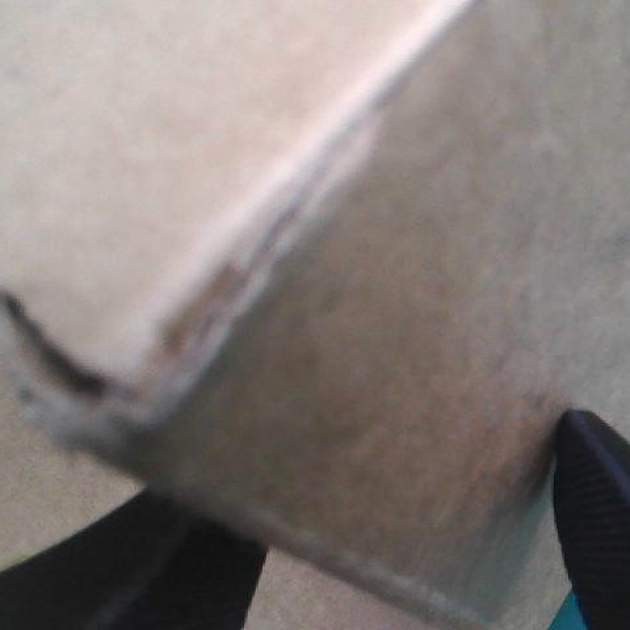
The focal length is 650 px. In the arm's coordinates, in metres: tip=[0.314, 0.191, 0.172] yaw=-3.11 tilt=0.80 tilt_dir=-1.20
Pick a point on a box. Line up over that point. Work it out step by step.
Box: pixel (452, 263)
Going straight down, the gripper lands at: (418, 454)
Gap right in the picture ≈ 0.021 m
Gap up in the picture ≈ 0.012 m
Picture right, in the arm's axes = (cos(yaw), sin(yaw)) = (cos(-3.11), sin(-3.11)) = (-1.000, -0.032)
Picture up, in the arm's axes = (-sin(yaw), cos(yaw)) = (0.032, -1.000)
Move = gap right * picture right + gap up * picture up = 0.021 * (-1.000, -0.032) + 0.012 * (0.032, -1.000) = (-0.021, -0.013) m
New position = tip + move = (0.314, 0.191) + (-0.021, -0.013) = (0.293, 0.178) m
Distance to move = sqrt((-0.021)^2 + (-0.013)^2) = 0.025 m
Lined up before moving (within 0.02 m)? 0.025 >= 0.02, so no
